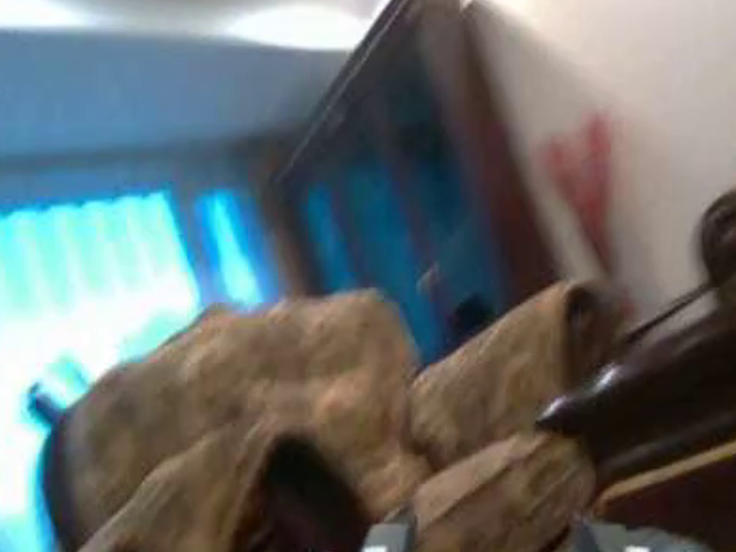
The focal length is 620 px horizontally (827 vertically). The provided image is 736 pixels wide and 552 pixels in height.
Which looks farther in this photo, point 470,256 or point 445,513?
point 470,256

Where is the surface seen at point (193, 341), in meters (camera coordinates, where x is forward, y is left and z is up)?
(1.598, 0.420, -0.124)

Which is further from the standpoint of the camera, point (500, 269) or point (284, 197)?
point (284, 197)

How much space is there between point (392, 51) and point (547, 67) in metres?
0.784

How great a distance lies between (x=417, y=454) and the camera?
1617mm

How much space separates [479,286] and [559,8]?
106.7 cm

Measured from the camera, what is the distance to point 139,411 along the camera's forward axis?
1.446 meters

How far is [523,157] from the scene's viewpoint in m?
3.033

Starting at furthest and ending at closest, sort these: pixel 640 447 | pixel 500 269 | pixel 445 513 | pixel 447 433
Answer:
pixel 500 269
pixel 447 433
pixel 445 513
pixel 640 447

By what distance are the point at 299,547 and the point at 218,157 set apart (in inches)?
128.88

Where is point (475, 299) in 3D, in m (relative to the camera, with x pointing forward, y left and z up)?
(3.036, -0.551, -0.087)

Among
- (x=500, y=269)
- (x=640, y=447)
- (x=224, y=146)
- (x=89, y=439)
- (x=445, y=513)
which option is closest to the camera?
(x=640, y=447)

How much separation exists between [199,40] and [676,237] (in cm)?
237.6

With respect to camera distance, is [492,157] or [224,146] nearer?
[492,157]

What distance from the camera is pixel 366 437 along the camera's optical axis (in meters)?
1.535

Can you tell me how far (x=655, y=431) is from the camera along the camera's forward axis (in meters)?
0.641

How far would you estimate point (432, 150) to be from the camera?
10.334 feet

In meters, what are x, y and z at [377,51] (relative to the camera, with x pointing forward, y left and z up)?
(3.257, -0.069, 0.861)

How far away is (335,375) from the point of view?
1687 mm

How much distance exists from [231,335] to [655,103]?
77.97 inches

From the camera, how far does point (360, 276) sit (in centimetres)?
362.1

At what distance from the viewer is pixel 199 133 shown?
384.6cm

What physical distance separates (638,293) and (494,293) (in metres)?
0.674
